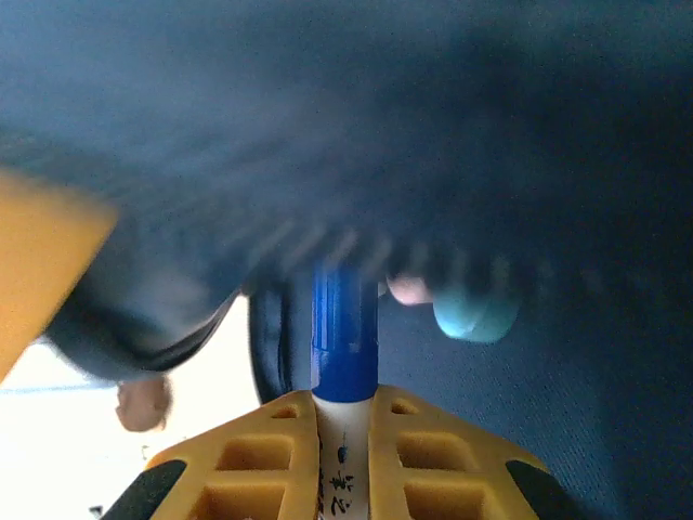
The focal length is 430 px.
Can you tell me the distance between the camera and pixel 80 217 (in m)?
0.074

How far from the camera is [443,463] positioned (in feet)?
0.241

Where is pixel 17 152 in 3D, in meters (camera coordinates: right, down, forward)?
(-0.050, -0.016, 0.065)

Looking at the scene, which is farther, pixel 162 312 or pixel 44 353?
pixel 44 353

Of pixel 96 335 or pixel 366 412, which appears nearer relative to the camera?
pixel 366 412

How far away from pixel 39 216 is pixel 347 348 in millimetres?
58

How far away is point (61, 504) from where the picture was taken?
1.973ft

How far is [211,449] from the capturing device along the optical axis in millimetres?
68

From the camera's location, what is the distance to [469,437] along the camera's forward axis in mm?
71

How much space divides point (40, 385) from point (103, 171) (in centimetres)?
66.1

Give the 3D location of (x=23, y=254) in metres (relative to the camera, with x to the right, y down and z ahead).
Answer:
(-0.052, -0.001, 0.069)

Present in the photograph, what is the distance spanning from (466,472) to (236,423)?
4.0cm

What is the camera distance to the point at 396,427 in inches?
2.90

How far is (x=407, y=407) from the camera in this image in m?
0.083

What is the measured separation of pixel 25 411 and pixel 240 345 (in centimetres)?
40.4

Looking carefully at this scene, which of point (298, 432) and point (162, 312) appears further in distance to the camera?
point (162, 312)

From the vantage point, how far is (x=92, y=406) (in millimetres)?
626
